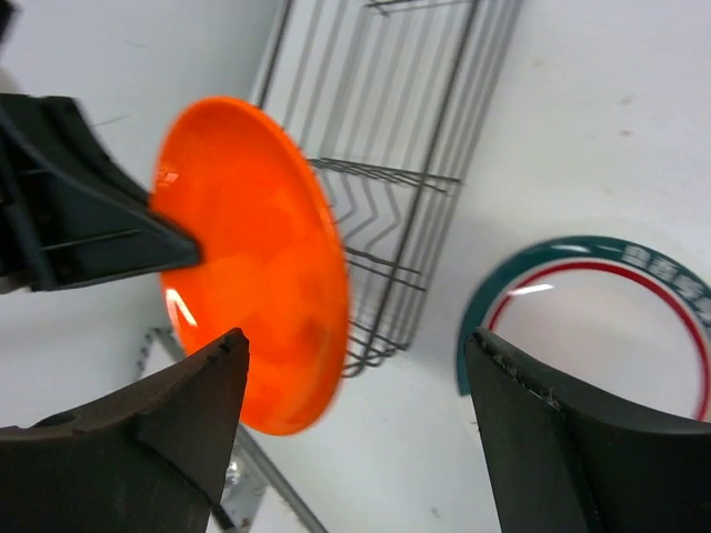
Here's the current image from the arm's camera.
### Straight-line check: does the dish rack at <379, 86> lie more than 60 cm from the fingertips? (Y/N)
N

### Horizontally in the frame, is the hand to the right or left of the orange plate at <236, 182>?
right

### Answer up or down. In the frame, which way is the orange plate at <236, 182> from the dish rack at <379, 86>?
down

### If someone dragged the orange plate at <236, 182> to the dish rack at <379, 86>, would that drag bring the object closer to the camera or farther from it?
farther

